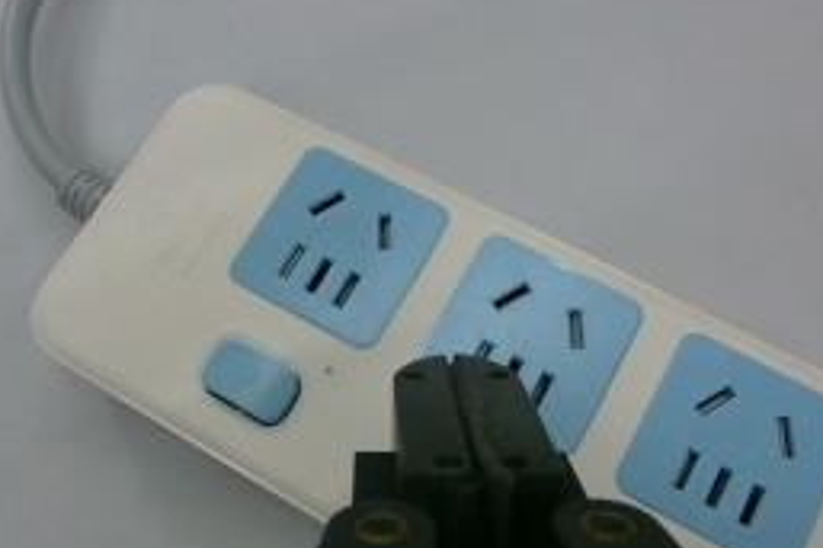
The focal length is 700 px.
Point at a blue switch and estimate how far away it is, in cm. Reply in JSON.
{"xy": [251, 379], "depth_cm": 13.2}
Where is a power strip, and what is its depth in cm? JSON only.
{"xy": [277, 267], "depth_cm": 13.9}
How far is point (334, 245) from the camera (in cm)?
14.0
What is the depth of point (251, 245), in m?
0.141
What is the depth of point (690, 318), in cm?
13.3
